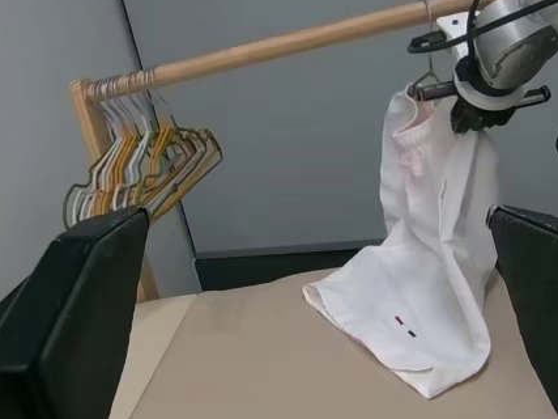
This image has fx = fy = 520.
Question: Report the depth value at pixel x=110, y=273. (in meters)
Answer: 0.081

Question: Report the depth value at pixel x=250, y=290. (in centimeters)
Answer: 69.1

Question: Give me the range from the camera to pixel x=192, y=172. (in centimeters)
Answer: 74.5

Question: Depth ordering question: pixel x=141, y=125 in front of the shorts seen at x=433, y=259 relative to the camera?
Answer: No

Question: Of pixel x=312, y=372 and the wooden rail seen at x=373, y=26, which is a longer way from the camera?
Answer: wooden rail seen at x=373, y=26

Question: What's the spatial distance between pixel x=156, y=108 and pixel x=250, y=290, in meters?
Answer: 0.280

